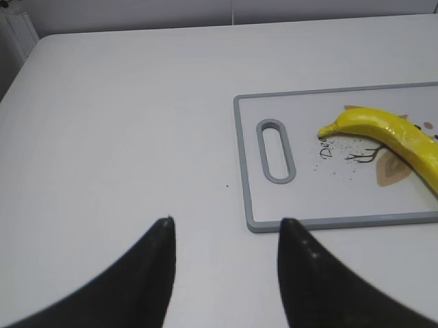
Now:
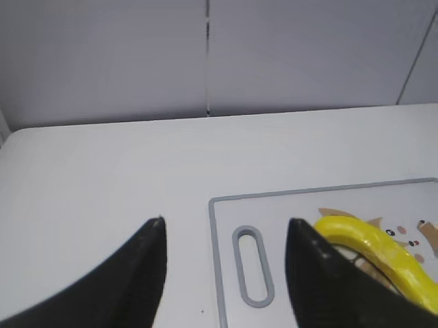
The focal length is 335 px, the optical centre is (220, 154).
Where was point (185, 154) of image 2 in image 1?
[210, 58]
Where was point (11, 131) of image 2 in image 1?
[39, 37]
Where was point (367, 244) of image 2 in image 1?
[391, 133]
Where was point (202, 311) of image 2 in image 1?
[226, 186]
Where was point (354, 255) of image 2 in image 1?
[377, 145]
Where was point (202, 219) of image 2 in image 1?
[227, 114]
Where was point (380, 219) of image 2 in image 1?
[407, 115]
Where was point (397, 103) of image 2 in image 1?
[434, 12]
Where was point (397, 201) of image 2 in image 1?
[427, 100]
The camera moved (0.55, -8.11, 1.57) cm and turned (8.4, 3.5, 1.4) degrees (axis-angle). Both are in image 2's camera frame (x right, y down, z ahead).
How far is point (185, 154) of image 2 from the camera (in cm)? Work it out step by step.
Same point in image 1: (210, 58)
Lens distortion: small
Without the rotation = (210, 58) rotated by (-8.4, -3.5, -1.4) degrees = (188, 110)
Shift in y = 110 - 154 = -44 px
Pixels from centre = 110 - 154 = -44 px
Depth = (focal length * move down - pixels from centre * move ahead) / shift = (335 * (-8.11) - (-44) * 1.57) / (-44) = (-2716.85 - (-69.08)) / (-44) = -2647.77 / (-44) = 60.2 cm
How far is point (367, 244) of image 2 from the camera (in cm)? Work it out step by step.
Same point in image 1: (391, 133)
Lens distortion: small
Without the rotation = (391, 133) rotated by (-8.4, -3.5, -1.4) degrees = (366, 178)
Shift in y = 178 - 244 = -66 px
Pixels from centre = 178 - 154 = 24 px
Depth = (focal length * move down - pixels from centre * move ahead) / shift = (335 * (-8.11) - 24 * 1.57) / (-66) = (-2716.85 - 37.68) / (-66) = -2754.53 / (-66) = 41.7 cm
